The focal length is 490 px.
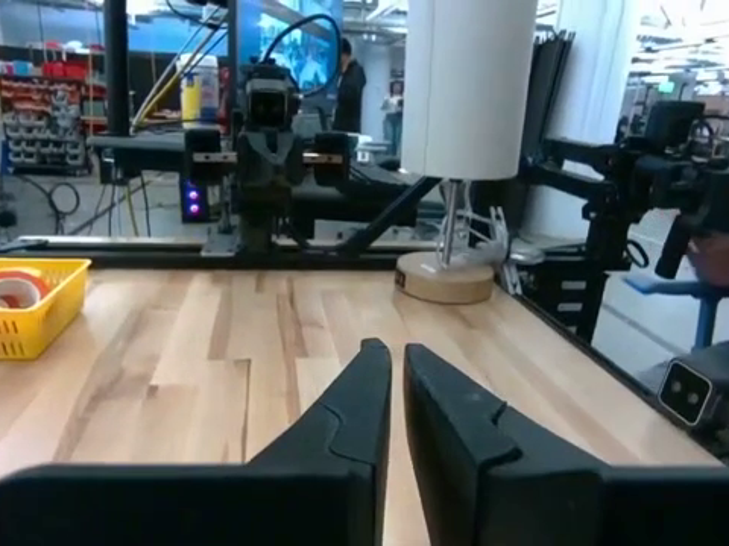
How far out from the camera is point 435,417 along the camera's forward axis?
0.256 feet

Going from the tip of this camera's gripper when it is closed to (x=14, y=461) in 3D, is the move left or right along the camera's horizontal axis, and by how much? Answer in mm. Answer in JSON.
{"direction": "left", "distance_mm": 241}

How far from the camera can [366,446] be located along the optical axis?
0.205ft

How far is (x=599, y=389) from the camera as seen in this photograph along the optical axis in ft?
1.47

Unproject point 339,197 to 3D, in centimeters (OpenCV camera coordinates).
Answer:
(-4.0, -11.7, 76.9)

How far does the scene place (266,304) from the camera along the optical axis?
564 mm

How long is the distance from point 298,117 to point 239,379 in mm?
324

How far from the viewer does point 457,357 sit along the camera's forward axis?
0.48 m

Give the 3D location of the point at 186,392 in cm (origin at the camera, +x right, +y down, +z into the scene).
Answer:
(-14.8, 9.8, 40.0)

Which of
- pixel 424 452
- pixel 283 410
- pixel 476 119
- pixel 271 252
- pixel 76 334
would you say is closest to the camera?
pixel 424 452

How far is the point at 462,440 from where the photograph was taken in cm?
6.6

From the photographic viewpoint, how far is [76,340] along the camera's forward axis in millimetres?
457

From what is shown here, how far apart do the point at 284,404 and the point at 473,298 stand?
30.3 centimetres

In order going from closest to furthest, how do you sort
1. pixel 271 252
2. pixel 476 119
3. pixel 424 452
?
pixel 424 452 → pixel 476 119 → pixel 271 252

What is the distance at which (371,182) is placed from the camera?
0.78 metres

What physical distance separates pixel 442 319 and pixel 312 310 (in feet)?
0.48

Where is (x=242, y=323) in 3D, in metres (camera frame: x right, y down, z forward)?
(-0.129, 0.054, 0.515)

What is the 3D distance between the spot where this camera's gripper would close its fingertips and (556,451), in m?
0.05

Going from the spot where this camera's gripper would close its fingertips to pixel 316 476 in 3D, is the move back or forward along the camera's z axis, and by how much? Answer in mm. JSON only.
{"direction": "back", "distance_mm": 75}

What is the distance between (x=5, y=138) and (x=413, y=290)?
3559 mm

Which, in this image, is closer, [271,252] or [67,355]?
[67,355]

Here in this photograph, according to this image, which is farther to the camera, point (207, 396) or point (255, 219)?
point (255, 219)

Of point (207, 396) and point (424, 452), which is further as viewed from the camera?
point (207, 396)

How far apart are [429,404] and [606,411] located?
1.317 ft

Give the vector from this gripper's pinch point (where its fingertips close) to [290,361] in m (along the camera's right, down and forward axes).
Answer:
(-0.076, 0.062, 0.343)

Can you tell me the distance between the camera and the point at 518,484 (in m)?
0.05

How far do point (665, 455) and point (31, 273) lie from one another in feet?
1.96
